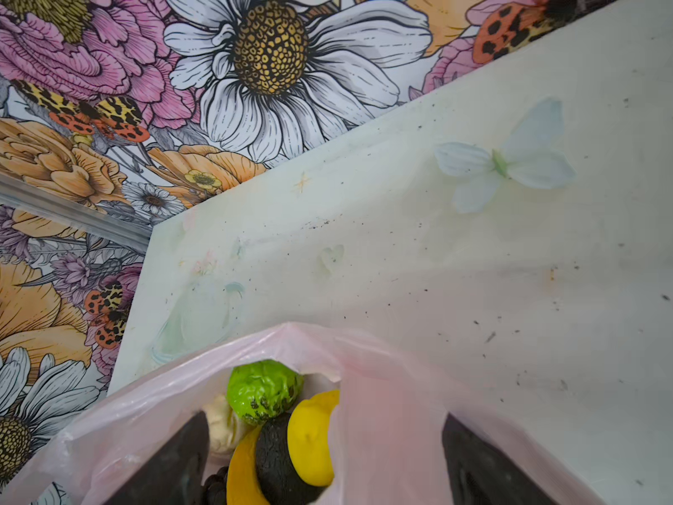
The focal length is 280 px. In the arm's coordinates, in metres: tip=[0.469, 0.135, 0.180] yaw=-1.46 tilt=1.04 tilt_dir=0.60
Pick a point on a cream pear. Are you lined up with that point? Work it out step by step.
Cream pear: at (220, 423)
Going straight down, the gripper lands at: (462, 409)
Error right in the picture ~ -0.210 m
Error up in the picture ~ -0.015 m
Picture right, in the arm's axes = (cos(yaw), sin(yaw)) = (cos(-1.46), sin(-1.46)) = (0.111, -0.994)
Picture up, in the arm's axes = (-sin(yaw), cos(yaw)) = (0.994, 0.111)
Move = error right * picture right + error up * picture up = -0.210 * (0.111, -0.994) + (-0.015) * (0.994, 0.111) = (-0.038, 0.207) m
Goal = tip + move = (0.469, 0.135) + (-0.038, 0.207) = (0.431, 0.342) m
Distance to move = sqrt((-0.038)**2 + 0.207**2) = 0.210 m
Lined up (within 0.02 m)? 0.210 >= 0.02, so no
